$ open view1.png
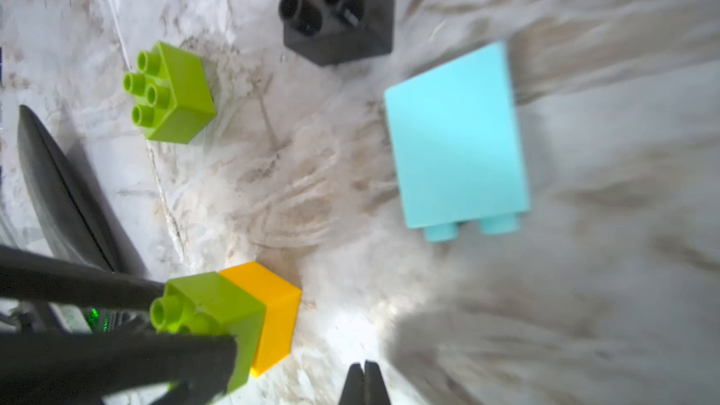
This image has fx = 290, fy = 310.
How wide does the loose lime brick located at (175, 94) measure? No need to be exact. 4 cm
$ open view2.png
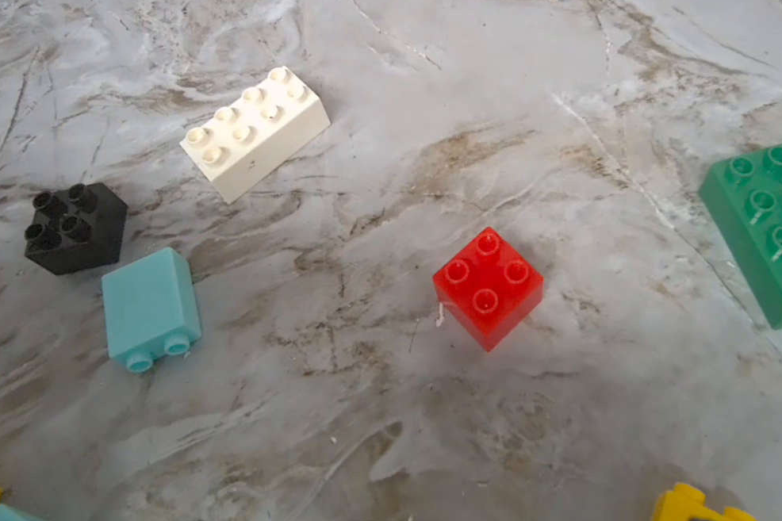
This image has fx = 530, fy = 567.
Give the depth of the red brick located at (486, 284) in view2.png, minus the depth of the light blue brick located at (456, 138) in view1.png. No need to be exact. 13 cm
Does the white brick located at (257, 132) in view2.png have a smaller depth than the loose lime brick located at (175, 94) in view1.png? no
